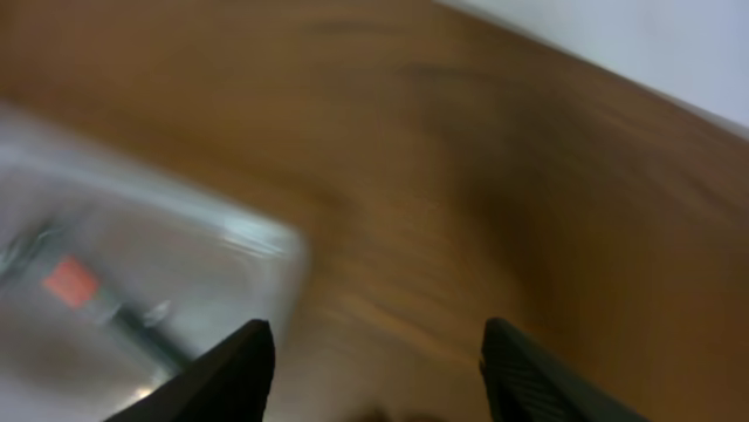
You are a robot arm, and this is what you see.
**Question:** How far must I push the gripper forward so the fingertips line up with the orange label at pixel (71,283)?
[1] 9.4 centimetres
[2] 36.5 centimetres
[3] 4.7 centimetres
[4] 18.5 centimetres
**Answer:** 4

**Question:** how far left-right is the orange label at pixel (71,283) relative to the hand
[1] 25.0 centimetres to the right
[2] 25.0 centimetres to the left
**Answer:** 2

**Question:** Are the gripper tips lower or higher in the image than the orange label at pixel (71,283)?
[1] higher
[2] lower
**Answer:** 2

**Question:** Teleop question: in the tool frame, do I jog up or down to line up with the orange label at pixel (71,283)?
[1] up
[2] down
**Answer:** 2

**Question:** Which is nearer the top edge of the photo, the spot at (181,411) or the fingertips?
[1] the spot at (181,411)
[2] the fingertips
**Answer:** 2

